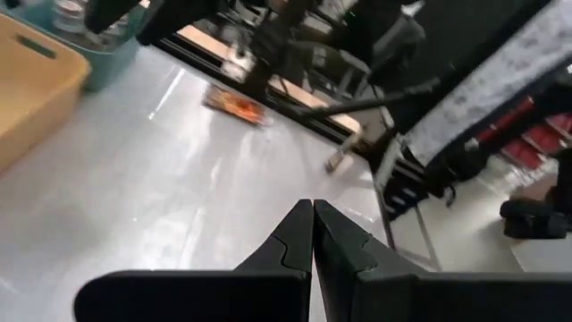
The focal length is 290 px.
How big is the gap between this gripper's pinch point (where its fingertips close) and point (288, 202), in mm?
409

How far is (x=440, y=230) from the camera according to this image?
251.9 centimetres

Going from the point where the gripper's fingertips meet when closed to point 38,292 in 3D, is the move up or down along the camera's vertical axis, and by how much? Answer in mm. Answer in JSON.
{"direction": "down", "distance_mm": 100}

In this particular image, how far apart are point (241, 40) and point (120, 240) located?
0.61 meters

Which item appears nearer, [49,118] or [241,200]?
[49,118]

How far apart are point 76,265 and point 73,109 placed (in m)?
0.23

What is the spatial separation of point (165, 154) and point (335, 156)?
351 mm

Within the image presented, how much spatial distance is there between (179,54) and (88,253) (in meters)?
0.46

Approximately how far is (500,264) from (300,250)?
11.226 ft

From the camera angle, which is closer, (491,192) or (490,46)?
(490,46)

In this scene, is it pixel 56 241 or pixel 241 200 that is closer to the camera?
pixel 56 241

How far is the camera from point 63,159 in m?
0.35

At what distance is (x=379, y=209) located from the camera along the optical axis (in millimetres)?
656

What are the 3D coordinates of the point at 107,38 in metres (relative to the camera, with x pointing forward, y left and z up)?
(0.478, 0.301, 0.208)

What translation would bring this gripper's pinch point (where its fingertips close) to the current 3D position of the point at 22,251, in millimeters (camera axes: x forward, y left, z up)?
(167, 266, -66)

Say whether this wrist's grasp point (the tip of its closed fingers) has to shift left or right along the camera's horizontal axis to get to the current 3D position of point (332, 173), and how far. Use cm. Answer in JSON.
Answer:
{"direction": "right", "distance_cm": 9.0}

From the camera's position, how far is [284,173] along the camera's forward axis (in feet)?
1.83

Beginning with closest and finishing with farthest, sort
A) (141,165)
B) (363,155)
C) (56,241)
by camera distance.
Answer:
(56,241) < (141,165) < (363,155)

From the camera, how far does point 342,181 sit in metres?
0.65

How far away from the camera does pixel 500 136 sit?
75.0 cm

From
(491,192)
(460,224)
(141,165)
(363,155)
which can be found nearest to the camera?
(141,165)

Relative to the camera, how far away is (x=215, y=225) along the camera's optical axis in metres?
0.41

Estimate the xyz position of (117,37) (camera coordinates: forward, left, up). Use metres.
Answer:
(0.491, 0.292, 0.216)

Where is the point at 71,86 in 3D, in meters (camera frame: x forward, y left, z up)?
(0.340, 0.257, 0.092)

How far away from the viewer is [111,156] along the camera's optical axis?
1.281 ft

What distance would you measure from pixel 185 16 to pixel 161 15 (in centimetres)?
2.0

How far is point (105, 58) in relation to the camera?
407 millimetres
